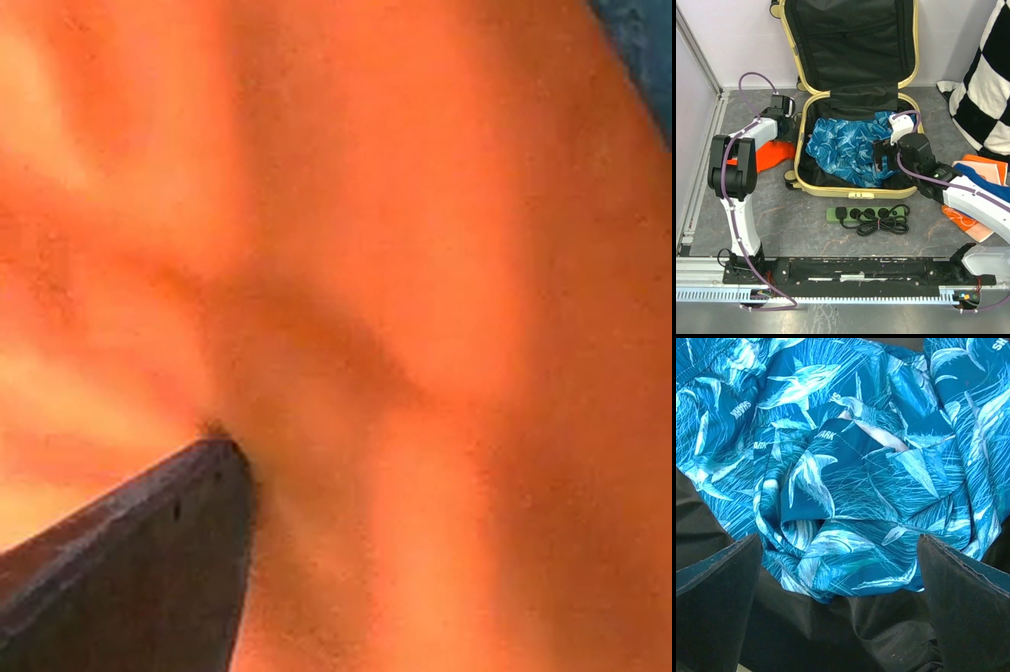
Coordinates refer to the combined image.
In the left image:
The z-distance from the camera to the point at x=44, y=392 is 153 millimetres.
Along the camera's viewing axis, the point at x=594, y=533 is 139 millimetres out.
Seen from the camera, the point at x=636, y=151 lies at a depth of 132 millimetres.
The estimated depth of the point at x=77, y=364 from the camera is 150 millimetres.
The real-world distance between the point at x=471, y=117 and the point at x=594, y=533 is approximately 46 millimetres.
